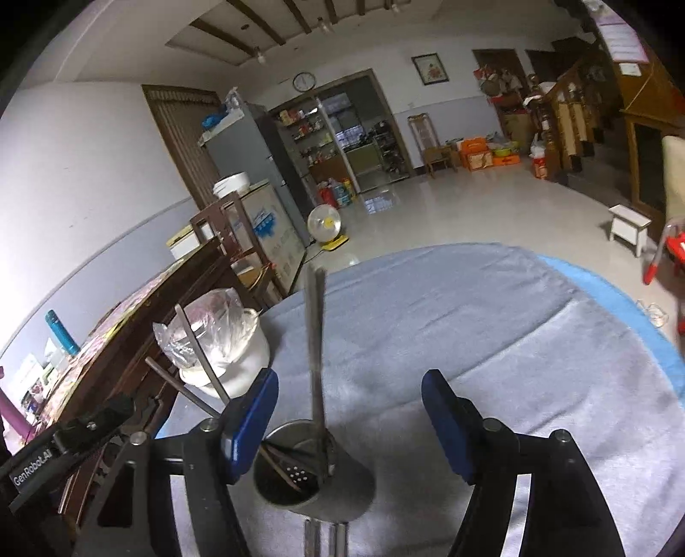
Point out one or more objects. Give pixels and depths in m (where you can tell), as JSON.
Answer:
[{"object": "grey metal holder cup", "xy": [306, 475], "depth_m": 0.182}, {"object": "tiled floor", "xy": [471, 206], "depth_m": 2.204}, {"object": "slim metal utensils", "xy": [316, 334]}]

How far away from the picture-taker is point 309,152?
3913 millimetres

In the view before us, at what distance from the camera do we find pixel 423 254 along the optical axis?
545 millimetres

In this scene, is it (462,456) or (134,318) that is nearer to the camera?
(462,456)

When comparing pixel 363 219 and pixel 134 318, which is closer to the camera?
pixel 134 318

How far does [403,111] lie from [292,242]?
9.727 ft

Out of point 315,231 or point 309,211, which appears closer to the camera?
point 315,231

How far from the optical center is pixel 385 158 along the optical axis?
13.800ft

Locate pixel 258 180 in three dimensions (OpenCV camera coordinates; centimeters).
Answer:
(-91.3, -127.0, 242.6)

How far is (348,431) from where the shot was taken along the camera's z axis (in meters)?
0.29

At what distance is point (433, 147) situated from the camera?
3476mm

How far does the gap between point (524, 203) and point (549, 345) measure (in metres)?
2.29

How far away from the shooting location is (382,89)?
3.10 m

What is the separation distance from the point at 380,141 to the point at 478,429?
4893 millimetres

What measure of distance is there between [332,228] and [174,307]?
2.06 metres

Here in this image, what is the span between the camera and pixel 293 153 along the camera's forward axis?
3.06 m

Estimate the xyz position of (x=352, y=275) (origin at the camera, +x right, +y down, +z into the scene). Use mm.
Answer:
(14, -60, 594)

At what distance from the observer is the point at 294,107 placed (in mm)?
3451
